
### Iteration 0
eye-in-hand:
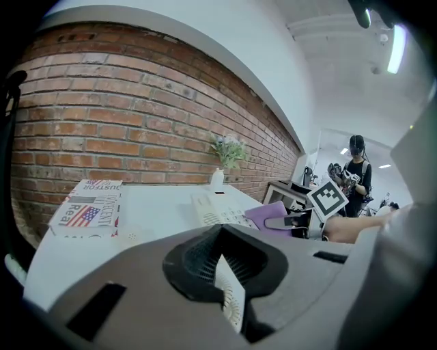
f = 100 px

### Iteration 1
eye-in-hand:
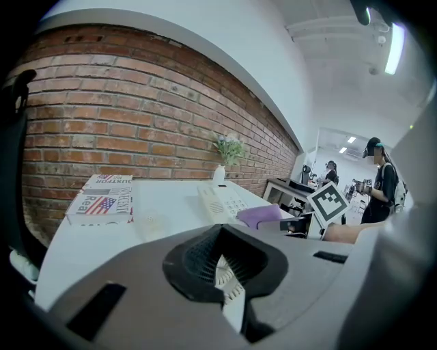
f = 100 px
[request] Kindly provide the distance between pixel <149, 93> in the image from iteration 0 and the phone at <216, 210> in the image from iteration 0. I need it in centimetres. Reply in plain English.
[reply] They're about 51.1 centimeters apart.
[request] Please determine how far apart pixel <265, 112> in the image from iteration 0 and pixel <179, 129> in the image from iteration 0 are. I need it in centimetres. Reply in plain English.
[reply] About 75.6 centimeters apart.
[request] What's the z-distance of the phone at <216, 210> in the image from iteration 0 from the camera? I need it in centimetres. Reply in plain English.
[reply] It's about 28.6 centimeters away.
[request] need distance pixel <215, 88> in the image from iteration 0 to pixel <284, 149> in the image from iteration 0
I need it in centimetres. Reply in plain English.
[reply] I'd say 124.8 centimeters.
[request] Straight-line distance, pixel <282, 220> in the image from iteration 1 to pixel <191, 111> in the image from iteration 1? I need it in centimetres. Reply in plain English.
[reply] Somewhere around 57.2 centimeters.
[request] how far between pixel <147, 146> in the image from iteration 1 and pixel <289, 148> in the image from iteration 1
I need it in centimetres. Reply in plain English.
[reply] Roughly 195.8 centimeters in a straight line.
